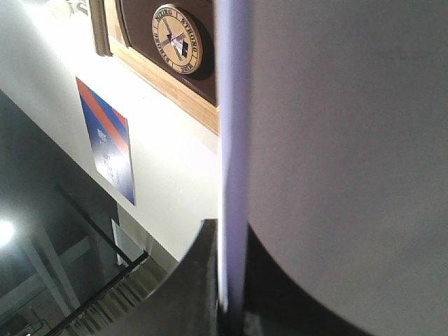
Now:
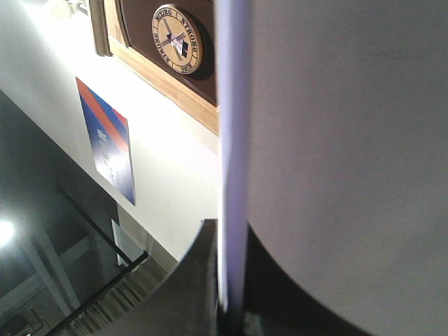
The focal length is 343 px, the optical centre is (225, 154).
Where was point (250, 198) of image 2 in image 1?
[251, 198]
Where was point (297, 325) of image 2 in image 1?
on the gripper
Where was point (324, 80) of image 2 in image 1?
[325, 80]
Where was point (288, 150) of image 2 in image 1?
[289, 151]
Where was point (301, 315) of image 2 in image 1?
on the gripper
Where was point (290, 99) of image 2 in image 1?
[291, 99]
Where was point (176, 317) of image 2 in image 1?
on the gripper
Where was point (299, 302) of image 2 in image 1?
on the gripper
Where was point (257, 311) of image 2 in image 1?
on the gripper
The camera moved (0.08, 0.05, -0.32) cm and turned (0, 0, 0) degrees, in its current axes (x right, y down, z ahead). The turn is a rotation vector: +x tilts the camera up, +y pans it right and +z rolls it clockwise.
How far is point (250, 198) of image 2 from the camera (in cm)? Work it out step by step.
Match in image 1: (251, 198)
Lens distortion: small
Without the rotation = (251, 198) rotated by (0, 0, 0) degrees = (251, 198)
Parallax in x = 251 - 250 = 1 px, too small to triangulate
Estimated depth ≈ 68.5 cm
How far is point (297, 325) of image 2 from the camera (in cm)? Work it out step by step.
Match in image 1: it moves with the camera, so can't triangulate
Estimated depth ≈ 6.0 cm
